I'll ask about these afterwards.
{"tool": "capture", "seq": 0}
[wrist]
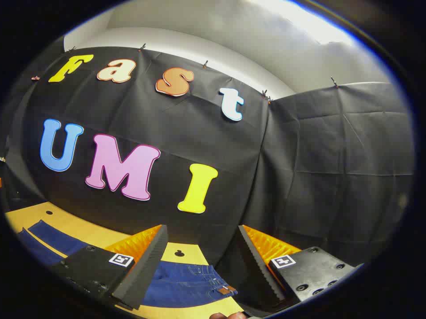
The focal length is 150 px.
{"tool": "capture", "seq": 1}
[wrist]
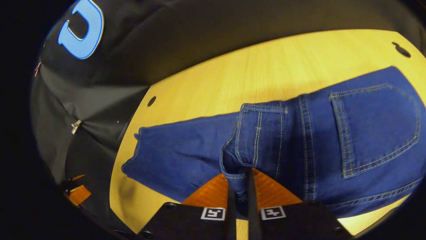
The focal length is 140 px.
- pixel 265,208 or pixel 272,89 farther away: pixel 272,89
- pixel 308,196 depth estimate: 3.3 in
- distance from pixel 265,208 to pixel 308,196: 2.3 in
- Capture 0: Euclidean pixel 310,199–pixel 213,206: 22.3 in
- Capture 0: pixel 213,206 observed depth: 32.0 in
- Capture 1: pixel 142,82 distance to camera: 18.1 in
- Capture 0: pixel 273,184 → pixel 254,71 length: 54.0 in
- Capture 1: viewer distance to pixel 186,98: 13.8 in
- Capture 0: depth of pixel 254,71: 49.6 in
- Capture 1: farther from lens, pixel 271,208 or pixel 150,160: pixel 150,160
